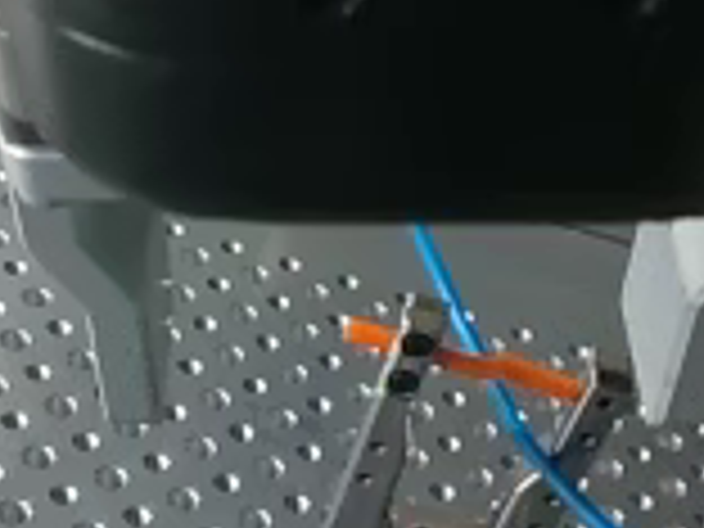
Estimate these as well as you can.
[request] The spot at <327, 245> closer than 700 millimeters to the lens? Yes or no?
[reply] Yes.
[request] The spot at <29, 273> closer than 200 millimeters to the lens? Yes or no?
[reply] No.
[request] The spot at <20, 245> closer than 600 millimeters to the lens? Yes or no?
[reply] Yes.
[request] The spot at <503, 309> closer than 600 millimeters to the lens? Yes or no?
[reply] Yes.
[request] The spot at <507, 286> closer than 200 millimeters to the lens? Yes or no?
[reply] No.
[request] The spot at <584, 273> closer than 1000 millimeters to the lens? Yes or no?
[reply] Yes.
